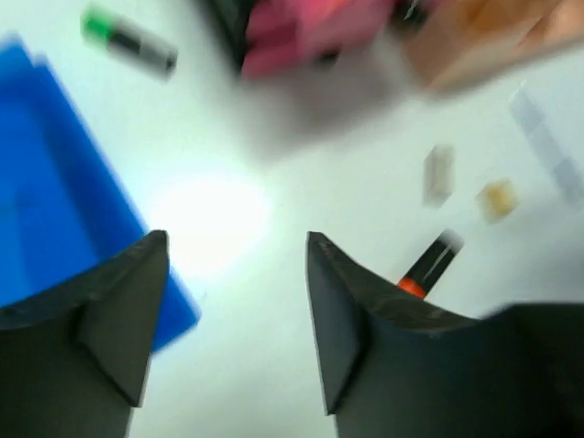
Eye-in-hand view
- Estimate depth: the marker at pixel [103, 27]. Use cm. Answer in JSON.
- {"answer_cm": 42.9}
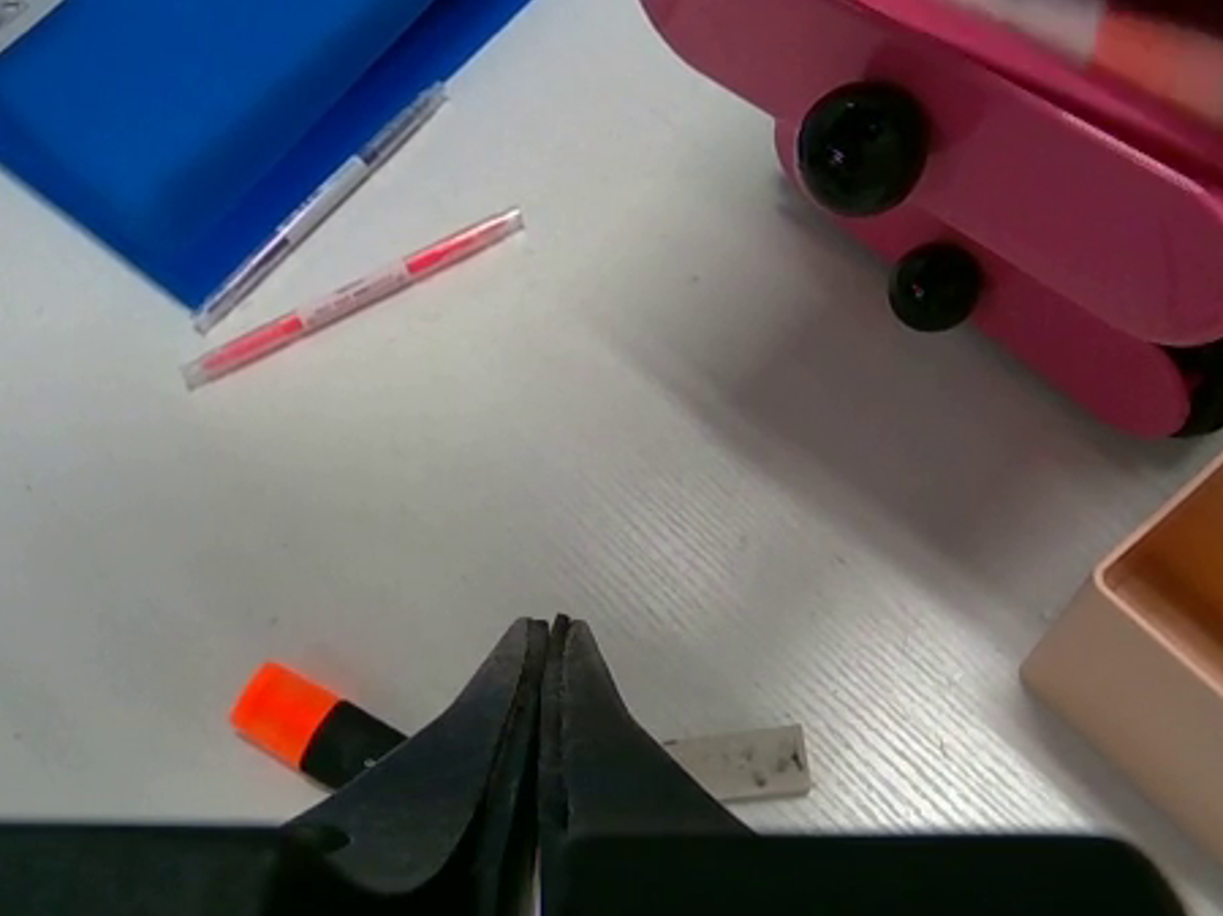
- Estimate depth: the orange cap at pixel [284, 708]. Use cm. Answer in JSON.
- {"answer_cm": 36.0}
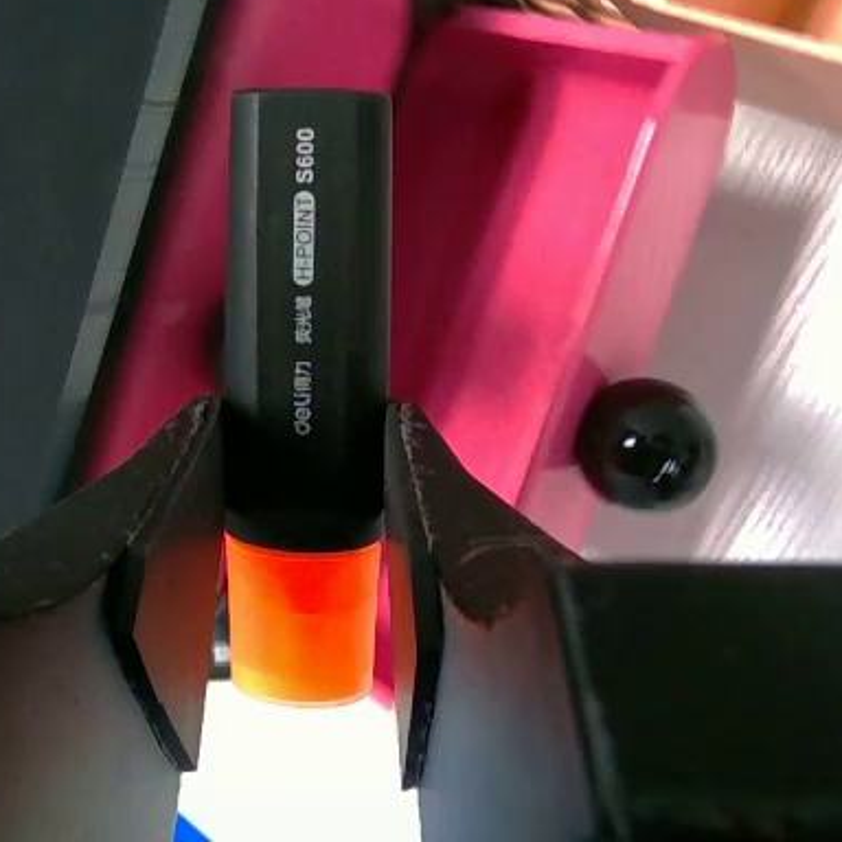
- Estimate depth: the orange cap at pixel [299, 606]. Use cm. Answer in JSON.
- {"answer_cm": 13.9}
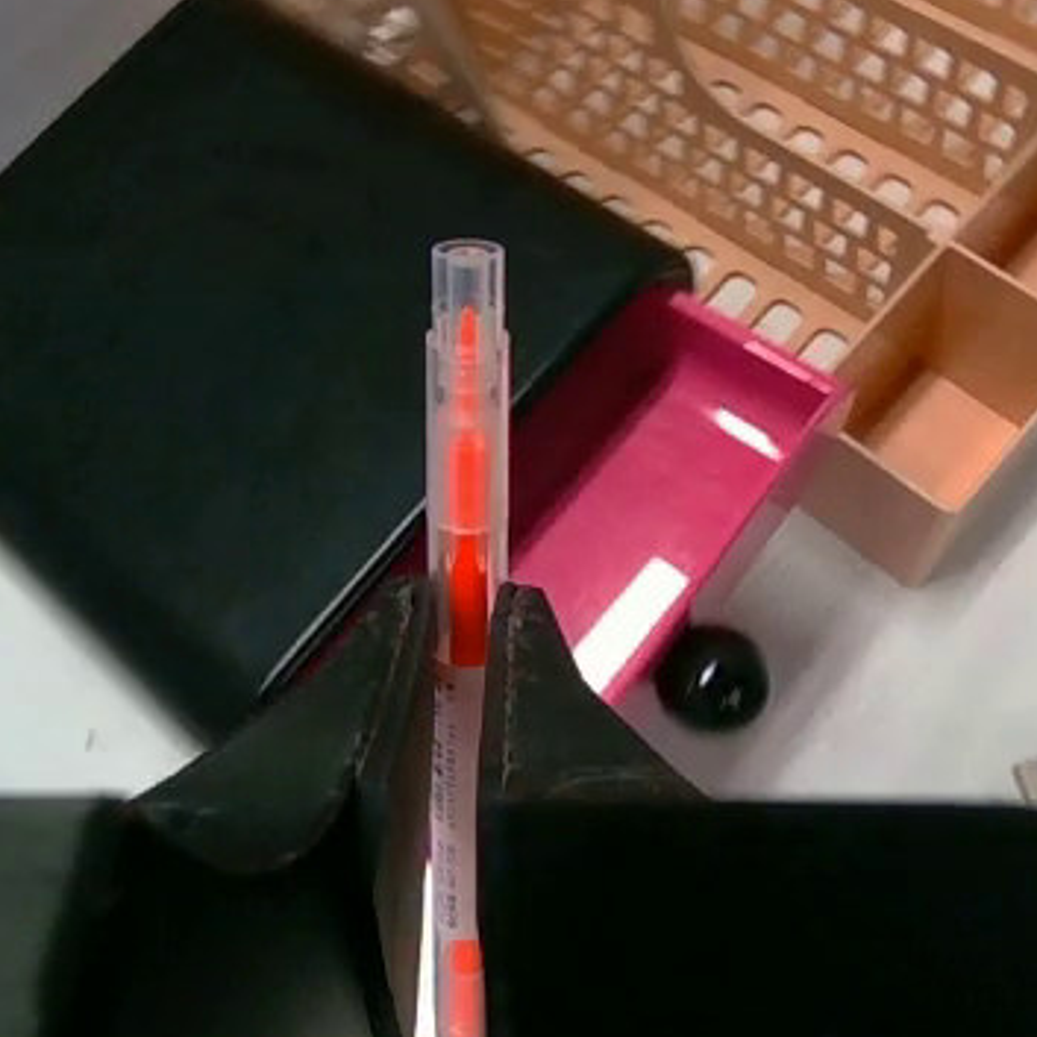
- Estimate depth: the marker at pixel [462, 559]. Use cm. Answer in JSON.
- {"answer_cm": 13.4}
